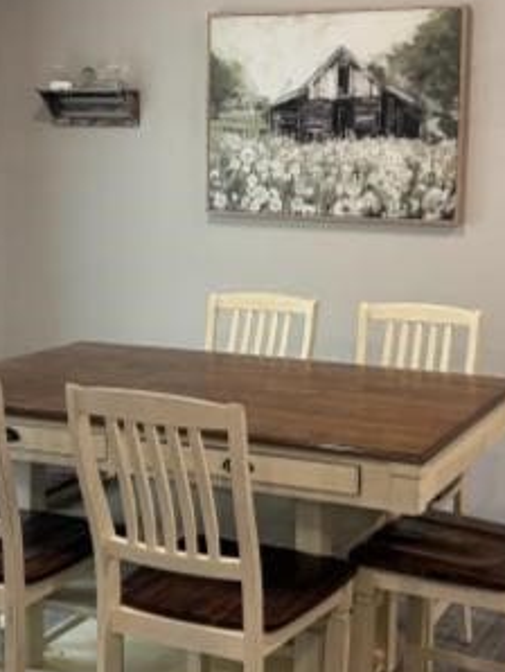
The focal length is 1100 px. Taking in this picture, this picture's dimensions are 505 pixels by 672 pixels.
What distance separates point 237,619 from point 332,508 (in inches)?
16.4

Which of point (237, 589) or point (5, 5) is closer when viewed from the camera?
point (237, 589)

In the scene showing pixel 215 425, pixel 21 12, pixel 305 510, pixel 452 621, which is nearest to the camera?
pixel 215 425

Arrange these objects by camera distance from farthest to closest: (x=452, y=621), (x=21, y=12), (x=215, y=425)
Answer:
(x=21, y=12)
(x=452, y=621)
(x=215, y=425)

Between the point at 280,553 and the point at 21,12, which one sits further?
the point at 21,12

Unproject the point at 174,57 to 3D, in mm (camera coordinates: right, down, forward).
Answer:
(-305, -1093, 4236)

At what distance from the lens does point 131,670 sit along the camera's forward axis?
297cm

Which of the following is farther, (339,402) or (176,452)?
(339,402)

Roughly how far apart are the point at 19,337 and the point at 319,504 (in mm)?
2513

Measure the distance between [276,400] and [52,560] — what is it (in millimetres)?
642

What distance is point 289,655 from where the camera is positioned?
2.84 m

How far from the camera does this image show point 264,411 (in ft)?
8.52

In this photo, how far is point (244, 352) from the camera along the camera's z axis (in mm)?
3670

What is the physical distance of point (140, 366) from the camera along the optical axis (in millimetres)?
3185

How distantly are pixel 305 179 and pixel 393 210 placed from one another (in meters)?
0.36

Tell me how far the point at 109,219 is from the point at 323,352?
1.07 metres

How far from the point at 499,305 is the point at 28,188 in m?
2.06

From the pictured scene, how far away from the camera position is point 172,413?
2106 millimetres

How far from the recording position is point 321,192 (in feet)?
13.1

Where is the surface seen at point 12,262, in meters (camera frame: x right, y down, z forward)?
(-1.03, -0.32, 4.71)

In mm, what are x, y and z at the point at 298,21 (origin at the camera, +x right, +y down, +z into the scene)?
(169, -1148, 3922)

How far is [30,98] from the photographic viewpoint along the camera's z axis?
15.0ft

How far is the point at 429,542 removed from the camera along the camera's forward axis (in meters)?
2.61
